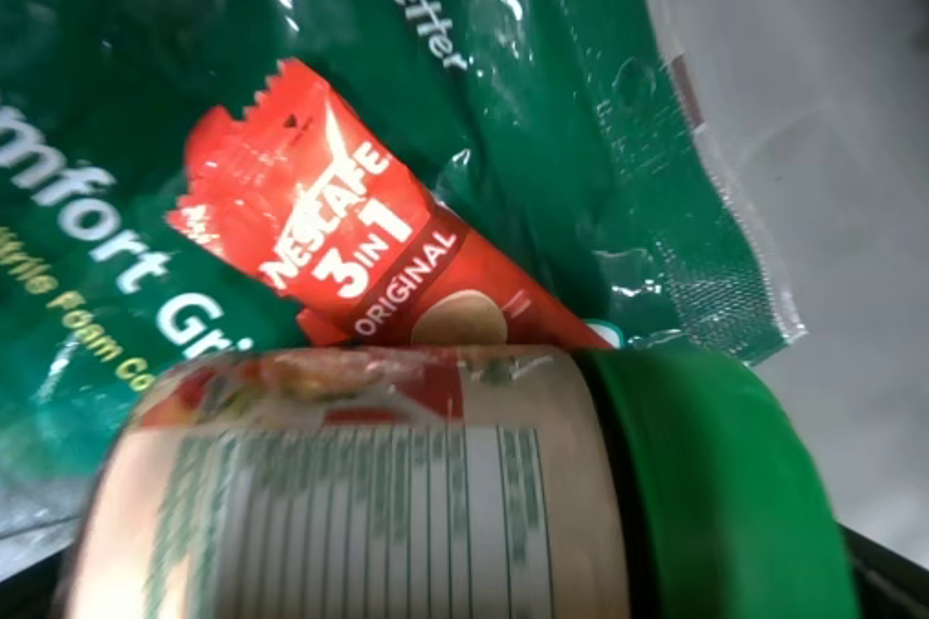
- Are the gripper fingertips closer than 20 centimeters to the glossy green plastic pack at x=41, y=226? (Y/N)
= Y
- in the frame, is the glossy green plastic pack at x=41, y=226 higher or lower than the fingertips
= higher
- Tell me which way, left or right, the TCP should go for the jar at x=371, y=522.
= left
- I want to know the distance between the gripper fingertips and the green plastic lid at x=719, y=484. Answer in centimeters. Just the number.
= 4.3
